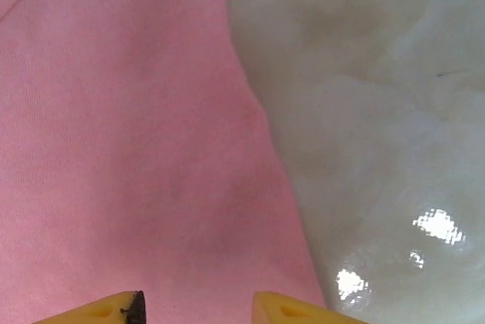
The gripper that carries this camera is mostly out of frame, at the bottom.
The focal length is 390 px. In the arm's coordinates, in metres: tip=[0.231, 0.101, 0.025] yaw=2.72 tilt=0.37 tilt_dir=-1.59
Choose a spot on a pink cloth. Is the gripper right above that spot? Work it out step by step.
Pink cloth: pixel (74, 149)
Spot straight below the gripper: (207, 280)
Offset right in the image: about -0.039 m
Offset up in the image: about 0.037 m
Image right, in the arm's axes = (cos(yaw), sin(yaw)) = (cos(2.72), sin(2.72)) = (-0.912, 0.409)
Image up, in the arm's axes = (-sin(yaw), cos(yaw)) = (-0.409, -0.912)
Move = offset right * image right + offset up * image up = -0.039 * (-0.912, 0.409) + 0.037 * (-0.409, -0.912) = (0.020, -0.050) m
Target = tip + move = (0.231, 0.101) + (0.020, -0.050) = (0.251, 0.051) m
Length of the move = sqrt(0.020^2 + (-0.050)^2) = 0.054 m
Lined up (within 0.02 m)? 0.054 >= 0.02, so no
